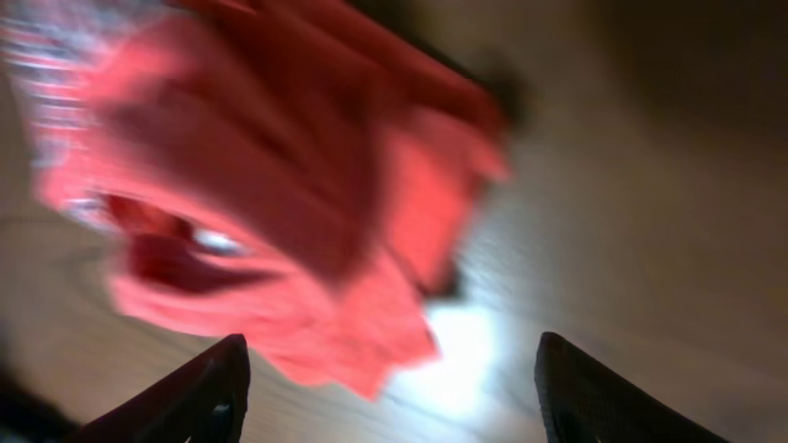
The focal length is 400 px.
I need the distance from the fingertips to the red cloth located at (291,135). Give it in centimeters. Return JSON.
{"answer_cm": 9.0}
